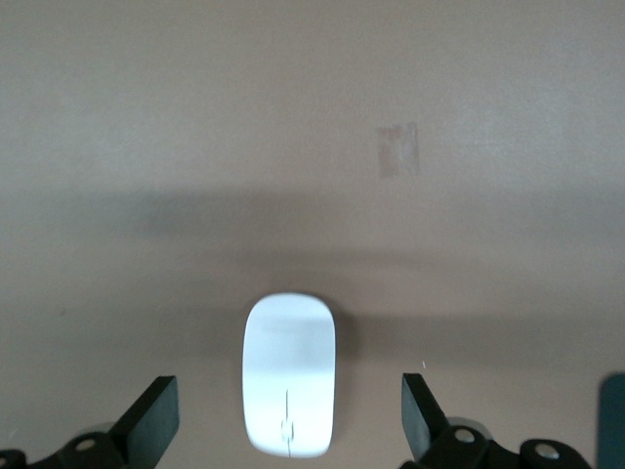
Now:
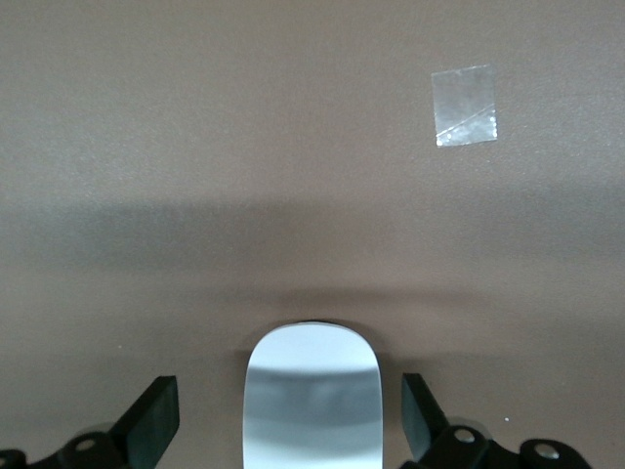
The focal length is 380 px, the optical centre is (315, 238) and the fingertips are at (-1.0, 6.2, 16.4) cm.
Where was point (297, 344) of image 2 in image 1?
[282, 307]
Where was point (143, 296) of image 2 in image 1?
[168, 263]
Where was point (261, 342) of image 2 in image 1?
[256, 306]
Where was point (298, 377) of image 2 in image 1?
[280, 328]
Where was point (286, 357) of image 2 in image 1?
[275, 315]
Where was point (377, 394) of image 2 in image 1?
[331, 339]
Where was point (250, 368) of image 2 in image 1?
[247, 322]
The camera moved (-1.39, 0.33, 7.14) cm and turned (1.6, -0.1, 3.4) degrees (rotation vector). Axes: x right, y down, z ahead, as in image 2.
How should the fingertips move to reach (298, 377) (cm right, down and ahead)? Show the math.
In image 1: (280, 328)
Lens distortion: small
With the camera's turn undone = (280, 328) rotated by (-1.6, 0.1, -3.4) degrees = (286, 341)
Disparity in y = 341 - 377 = -36 px
Pixels from centre = 341 - 238 = 103 px
Depth = (focal length × move down - pixels from centre × move ahead) / disparity = (380 × 0.33 - 103 × 7.14) / (-36) = (125.4 - 735.42) / (-36) = -610.02 / (-36) = 16.9 cm
Right of the camera = (x - centre x) × depth / focal length = (298 - 315) × 16.9 / 380 = -0.8 cm
Down from the camera = (y - centre y) × depth / focal length = (377 - 238) × 16.9 / 380 = 6.2 cm
Offset = (right, down, depth) - fingertips = (-0.8, 6.2, 16.9) - (-1.0, 6.2, 16.4) = (0.2, 0.0, 0.5) cm
Would closing now pinch that exact spot? yes
